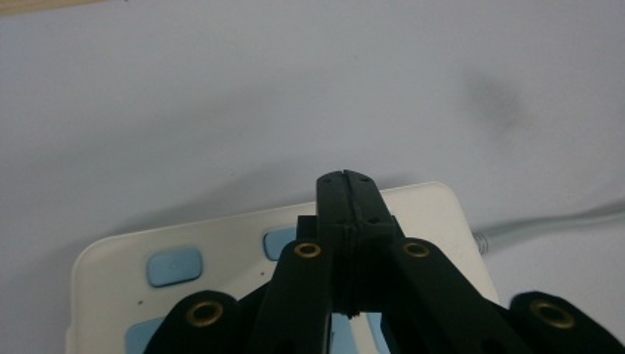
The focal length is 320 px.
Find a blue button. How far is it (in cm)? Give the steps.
Location: (174, 266)
Edge pixels: (170, 249), (177, 283)
Size in pixels = √((177 - 170)² + (283 - 249)²) = 35 px
Actual size ≈ 1.2 cm
Depth = focal length × actual size / size in pixels = 320 × 1.2 / 35 = 11.0 cm
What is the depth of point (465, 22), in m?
0.27
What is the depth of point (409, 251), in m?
0.07
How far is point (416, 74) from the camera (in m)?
0.23
